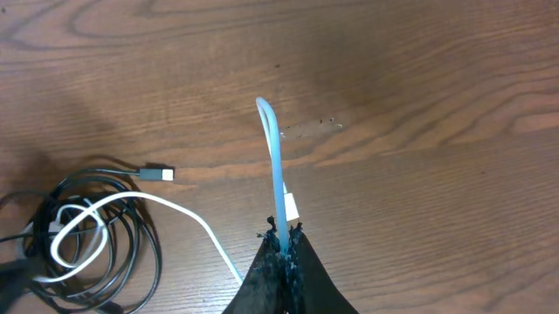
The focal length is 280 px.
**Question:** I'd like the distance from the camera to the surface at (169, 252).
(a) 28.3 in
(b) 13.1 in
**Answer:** b

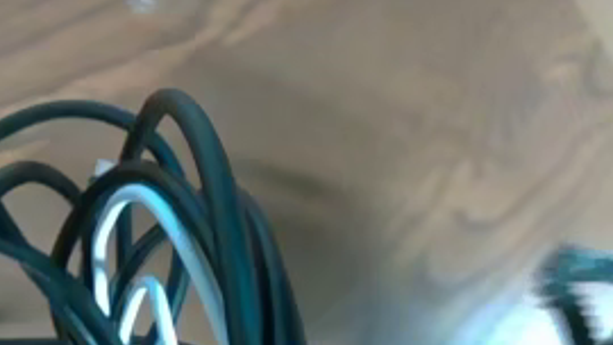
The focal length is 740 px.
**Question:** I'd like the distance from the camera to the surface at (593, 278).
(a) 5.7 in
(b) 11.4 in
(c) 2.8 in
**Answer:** b

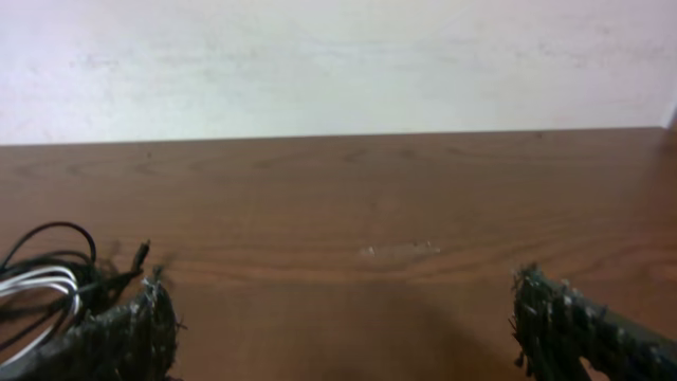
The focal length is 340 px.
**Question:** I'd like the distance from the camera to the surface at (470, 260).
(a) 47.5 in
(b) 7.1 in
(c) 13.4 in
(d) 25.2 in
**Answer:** c

